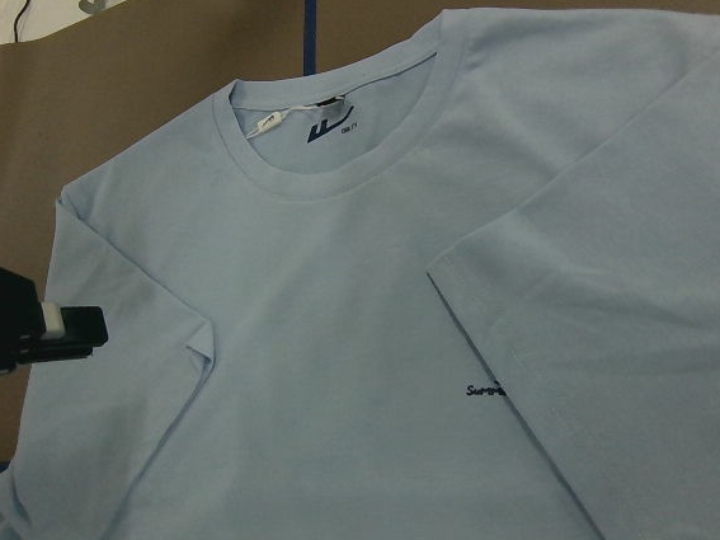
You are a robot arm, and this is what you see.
Depth order question: does the spot at (142, 358) come after the spot at (267, 458) going away from the camera? Answer yes or no.
Answer: yes
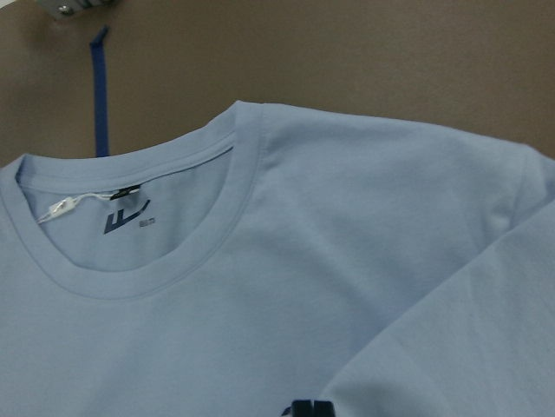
Depth order question: does the spot at (63, 90) come after the spot at (434, 348) going away from the camera? Answer yes or no.
Answer: yes
